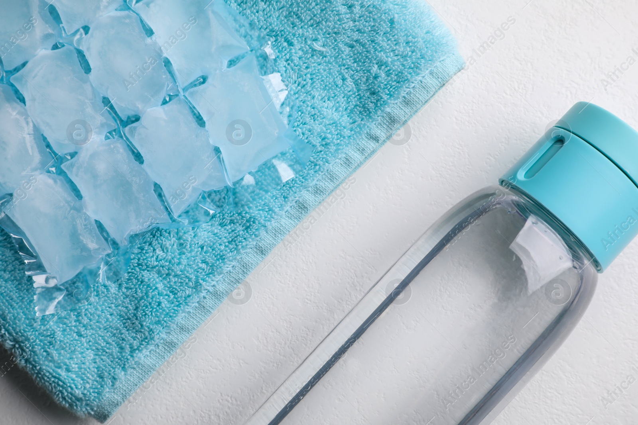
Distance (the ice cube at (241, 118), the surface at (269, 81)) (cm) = 2
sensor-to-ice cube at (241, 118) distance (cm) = 20
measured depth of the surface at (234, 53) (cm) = 21
